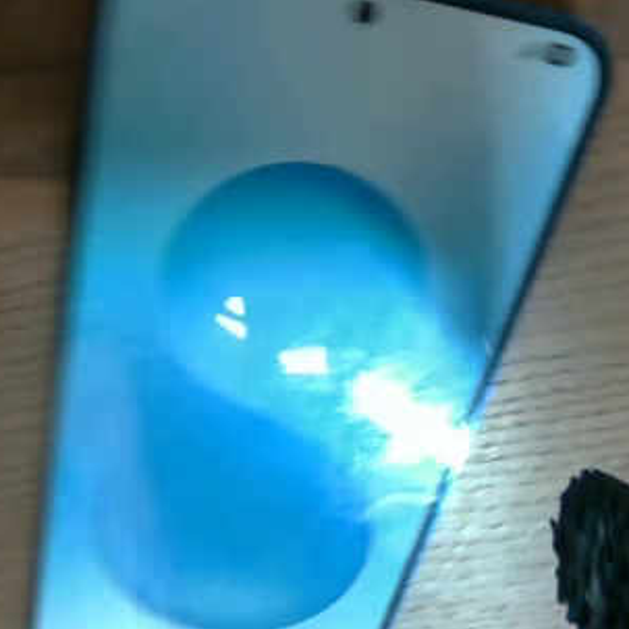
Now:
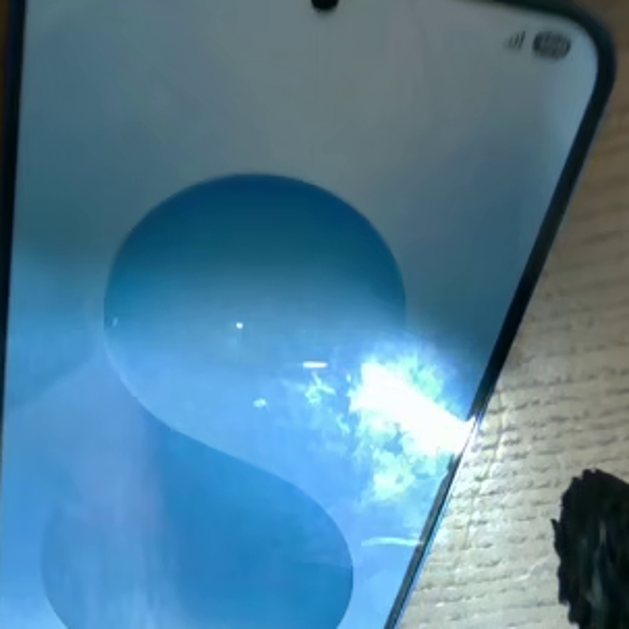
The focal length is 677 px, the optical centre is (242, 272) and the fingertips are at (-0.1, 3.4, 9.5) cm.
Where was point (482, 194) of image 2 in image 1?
[494, 184]
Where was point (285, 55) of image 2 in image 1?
[329, 61]
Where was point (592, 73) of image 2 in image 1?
[592, 80]
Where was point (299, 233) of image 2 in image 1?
[335, 214]
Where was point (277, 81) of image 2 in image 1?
[321, 84]
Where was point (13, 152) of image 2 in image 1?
[83, 141]
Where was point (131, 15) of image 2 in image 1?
[200, 25]
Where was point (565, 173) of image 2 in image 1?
[563, 169]
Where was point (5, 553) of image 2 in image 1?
[61, 504]
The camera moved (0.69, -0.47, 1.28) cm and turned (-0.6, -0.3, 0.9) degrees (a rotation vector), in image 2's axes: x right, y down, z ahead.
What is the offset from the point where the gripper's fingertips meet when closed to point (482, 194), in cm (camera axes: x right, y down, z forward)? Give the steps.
Match in image 1: (494, 184)
Lens distortion: small
Without the rotation = (494, 184) rotated by (0.6, 0.3, -0.9) degrees = (497, 173)
Shift in y = 173 - 194 = -21 px
Pixels from centre = 173 - 272 = -99 px
Depth = (focal length · move down - pixels from centre · move ahead) / shift = (677 · (-0.47) - (-99) · 1.28) / (-21) = (-318.19 - (-126.72)) / (-21) = -191.47 / (-21) = 9.1 cm
Right of the camera = (x - centre x) · depth / focal length = (482 - 242) · 9.1 / 677 = 3.2 cm
Down from the camera = (y - centre y) · depth / focal length = (194 - 272) · 9.1 / 677 = -1.0 cm
From the fingertips = (right, down, depth) - fingertips = (3.2, -1.0, 9.1) - (-0.1, 3.4, 9.5) = (3.3, -4.4, -0.4) cm
Between the fingers? no
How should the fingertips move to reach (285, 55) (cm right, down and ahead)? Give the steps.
Match in image 1: (329, 61)
Lens distortion: small
Without the rotation = (329, 61) rotated by (0.6, 0.3, -0.9) degrees = (330, 52)
Shift in x = 330 - 285 = 45 px
Pixels from centre = 330 - 242 = 88 px
Depth = (focal length · move right - pixels from centre · move ahead) / shift = (677 · 0.69 - 88 · 1.28) / 45 = (467.13 - 112.64) / 45 = 354.49 / 45 = 7.9 cm
Right of the camera = (x - centre x) · depth / focal length = (285 - 242) · 7.9 / 677 = 0.5 cm
Down from the camera = (y - centre y) · depth / focal length = (55 - 272) · 7.9 / 677 = -2.5 cm
From the fingertips = (right, down, depth) - fingertips = (0.5, -2.5, 7.9) - (-0.1, 3.4, 9.5) = (0.6, -5.9, -1.6) cm
Between the fingers? no
